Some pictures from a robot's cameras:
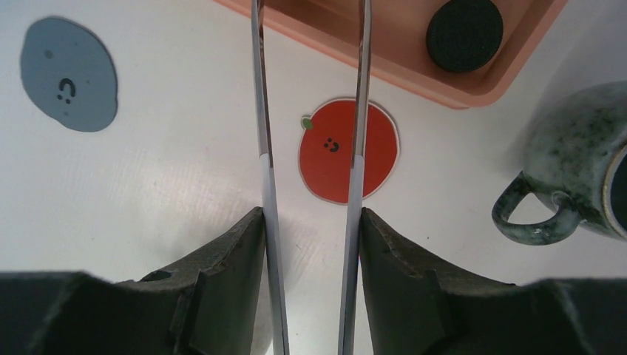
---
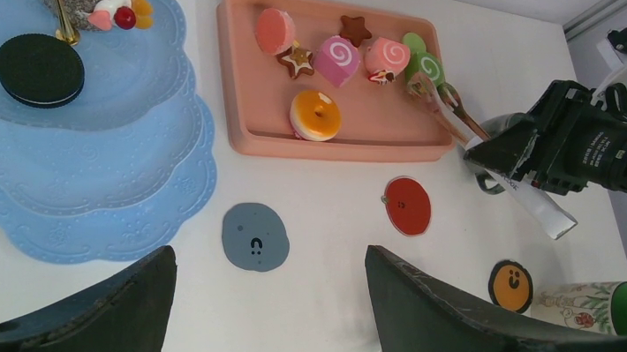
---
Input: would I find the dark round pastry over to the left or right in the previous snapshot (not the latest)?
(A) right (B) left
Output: (A)
